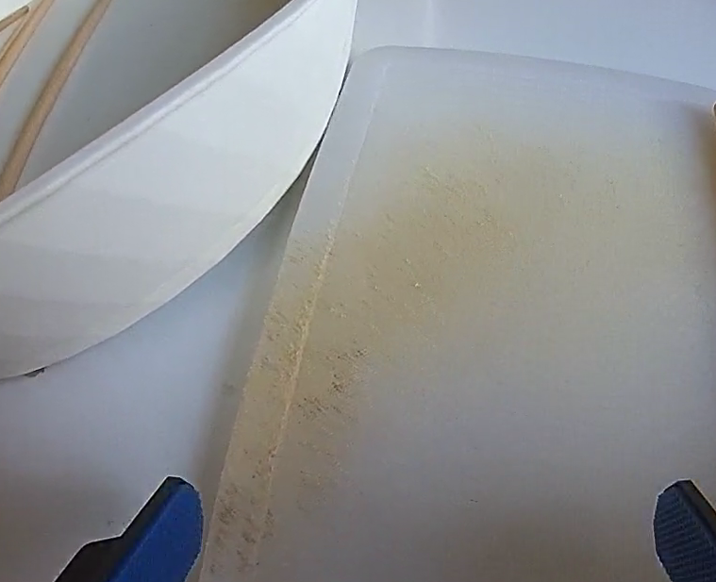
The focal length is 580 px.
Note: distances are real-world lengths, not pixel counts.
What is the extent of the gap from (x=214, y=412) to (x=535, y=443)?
8.7 cm

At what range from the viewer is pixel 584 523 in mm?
122

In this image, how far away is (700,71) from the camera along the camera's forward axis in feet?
0.73

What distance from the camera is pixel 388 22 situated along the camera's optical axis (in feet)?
0.83

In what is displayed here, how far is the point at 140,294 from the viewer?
156mm

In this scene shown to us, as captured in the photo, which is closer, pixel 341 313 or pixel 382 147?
pixel 341 313

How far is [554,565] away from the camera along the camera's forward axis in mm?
118

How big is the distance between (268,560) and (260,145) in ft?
0.35

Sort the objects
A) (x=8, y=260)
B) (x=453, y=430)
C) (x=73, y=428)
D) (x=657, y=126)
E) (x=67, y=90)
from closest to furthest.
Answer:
1. (x=8, y=260)
2. (x=453, y=430)
3. (x=73, y=428)
4. (x=657, y=126)
5. (x=67, y=90)

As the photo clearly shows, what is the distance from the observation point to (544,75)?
212 millimetres

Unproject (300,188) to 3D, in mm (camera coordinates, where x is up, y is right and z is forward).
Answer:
(35, -20, 196)

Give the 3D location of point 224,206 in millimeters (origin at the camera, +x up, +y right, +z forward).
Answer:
(24, -37, 157)

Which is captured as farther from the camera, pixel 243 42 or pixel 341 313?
pixel 341 313

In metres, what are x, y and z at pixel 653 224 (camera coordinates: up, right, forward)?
(0.022, 0.093, 0.167)

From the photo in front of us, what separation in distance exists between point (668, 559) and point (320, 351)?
101mm

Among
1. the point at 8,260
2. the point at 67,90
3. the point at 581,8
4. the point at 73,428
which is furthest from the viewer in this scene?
the point at 581,8

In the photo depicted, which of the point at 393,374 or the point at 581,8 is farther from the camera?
the point at 581,8

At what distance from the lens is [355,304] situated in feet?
0.53

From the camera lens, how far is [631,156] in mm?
183

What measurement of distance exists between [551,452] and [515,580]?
0.109 ft

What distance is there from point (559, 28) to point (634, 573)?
0.774 feet

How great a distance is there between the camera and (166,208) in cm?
13.7

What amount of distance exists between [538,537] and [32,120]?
0.786ft
